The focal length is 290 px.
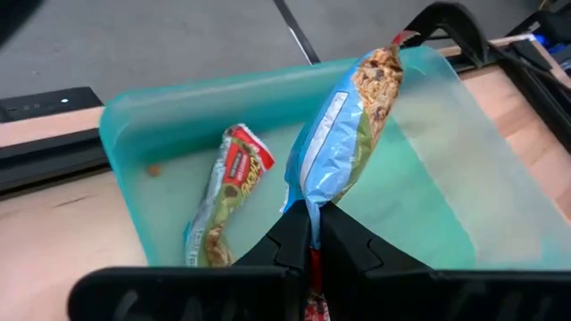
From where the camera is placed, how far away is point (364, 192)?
22.9 centimetres

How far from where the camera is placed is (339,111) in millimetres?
100

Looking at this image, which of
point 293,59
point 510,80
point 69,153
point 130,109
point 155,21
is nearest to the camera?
point 130,109

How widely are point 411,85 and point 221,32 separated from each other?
1318 mm

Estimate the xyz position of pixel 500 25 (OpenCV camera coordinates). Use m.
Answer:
(1.786, -1.159, 2.392)

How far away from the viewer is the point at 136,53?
3.826ft

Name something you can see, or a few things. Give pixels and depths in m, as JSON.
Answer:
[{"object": "teal tray", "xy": [428, 179], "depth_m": 0.262}, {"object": "blue-white granola bar", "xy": [343, 134], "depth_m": 0.098}]

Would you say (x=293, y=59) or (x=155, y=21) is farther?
(x=293, y=59)

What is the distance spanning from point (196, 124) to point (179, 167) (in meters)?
0.031

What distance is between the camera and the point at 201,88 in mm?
146

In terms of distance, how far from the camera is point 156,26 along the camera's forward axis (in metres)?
1.254

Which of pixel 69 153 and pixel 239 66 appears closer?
pixel 69 153

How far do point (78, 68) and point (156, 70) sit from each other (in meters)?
0.268

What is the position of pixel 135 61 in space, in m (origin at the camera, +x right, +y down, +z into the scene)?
(-0.611, -0.408, 1.148)

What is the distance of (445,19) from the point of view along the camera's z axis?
352 millimetres

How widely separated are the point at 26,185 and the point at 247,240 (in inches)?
4.71

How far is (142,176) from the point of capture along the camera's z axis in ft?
0.561

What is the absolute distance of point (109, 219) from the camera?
0.517ft
